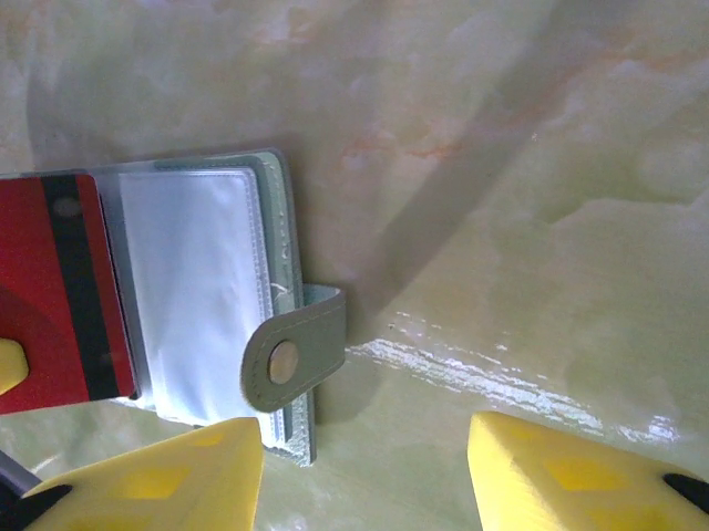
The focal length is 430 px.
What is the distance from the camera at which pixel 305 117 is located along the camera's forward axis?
0.125m

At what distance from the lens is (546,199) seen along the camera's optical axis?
0.101 metres

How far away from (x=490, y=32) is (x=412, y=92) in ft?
0.072

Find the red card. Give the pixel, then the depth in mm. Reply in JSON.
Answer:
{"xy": [28, 266], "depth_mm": 152}

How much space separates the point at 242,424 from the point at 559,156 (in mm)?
90

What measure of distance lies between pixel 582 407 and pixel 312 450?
8.8 cm

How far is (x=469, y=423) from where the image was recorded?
0.400 feet

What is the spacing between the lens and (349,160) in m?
0.121

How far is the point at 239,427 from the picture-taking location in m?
0.083

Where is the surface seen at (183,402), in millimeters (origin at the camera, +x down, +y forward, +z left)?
(53, 167, 68)

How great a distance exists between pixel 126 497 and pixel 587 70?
0.383 ft

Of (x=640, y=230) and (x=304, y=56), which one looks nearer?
(x=640, y=230)

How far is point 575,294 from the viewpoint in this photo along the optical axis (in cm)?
10.2

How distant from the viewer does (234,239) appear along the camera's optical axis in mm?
136

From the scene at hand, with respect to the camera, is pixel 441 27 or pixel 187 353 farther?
pixel 187 353

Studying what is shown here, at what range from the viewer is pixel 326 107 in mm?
121

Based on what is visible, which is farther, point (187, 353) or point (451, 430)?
point (187, 353)

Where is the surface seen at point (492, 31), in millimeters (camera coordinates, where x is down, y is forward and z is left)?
(-54, 98, -31)
